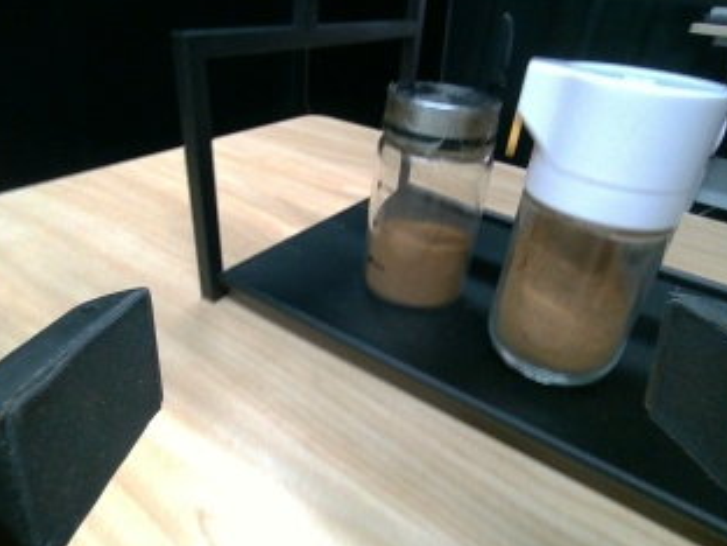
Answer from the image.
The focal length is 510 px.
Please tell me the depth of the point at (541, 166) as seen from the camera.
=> 7 inches
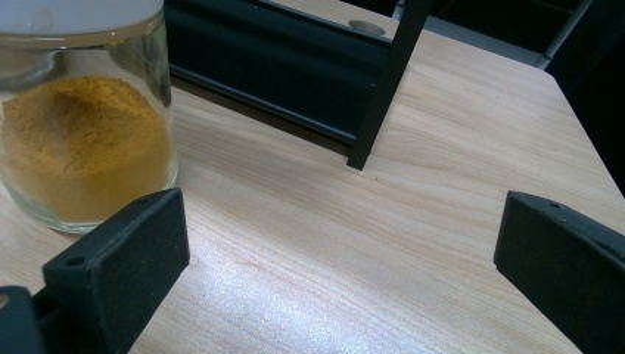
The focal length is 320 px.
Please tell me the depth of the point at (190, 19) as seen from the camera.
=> 9 inches
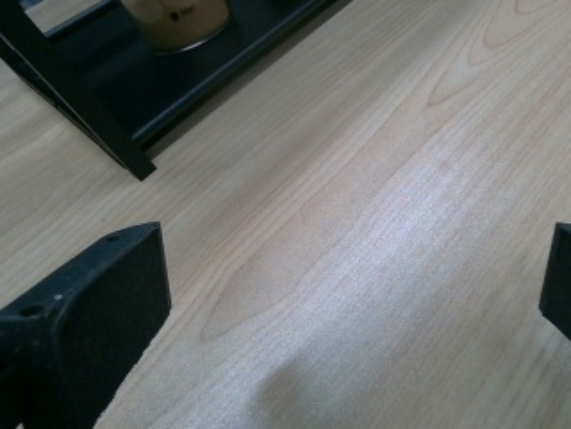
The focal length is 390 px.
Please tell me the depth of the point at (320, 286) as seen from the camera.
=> 3 inches
